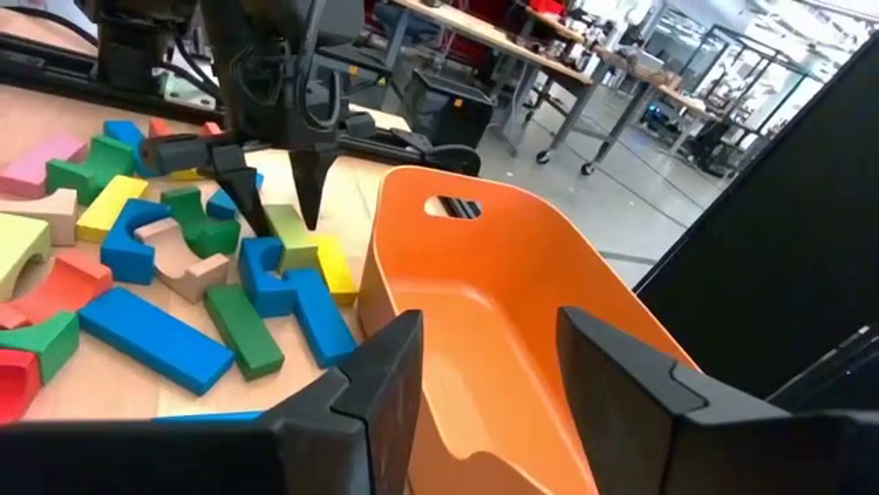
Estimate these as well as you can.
(1) Suppose a robot labels objects in order along a horizontal pass, and the green block at pixel 239,323 gets a later label than the orange arch block at pixel 77,281. Did it start at the left or right? Format: JSON
Solution: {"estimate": "left"}
(2) If the robot must leave behind whichever item appears nearer the top of the photo, which of the green block at pixel 239,323 or the pink block at pixel 22,176 does it take? Format: JSON
Solution: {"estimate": "the green block"}
(3) If the image is revealed gradually from the bottom up, which of the yellow block at pixel 127,187 or the orange arch block at pixel 77,281 appears last? Format: JSON
Solution: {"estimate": "the yellow block"}
(4) On a round trip from its current spot to the yellow block at pixel 127,187 and back, does the gripper's return leg head left in the camera view? Format: JSON
Solution: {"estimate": "no"}
(5) If this photo were printed on thin paper and viewed from the front, which side would the yellow block at pixel 127,187 be on, left or right? Format: JSON
Solution: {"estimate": "left"}
(6) Tracing a straight line with your finger from the green block at pixel 239,323 toward the pink block at pixel 22,176, do you move left or right? Format: JSON
Solution: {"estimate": "left"}
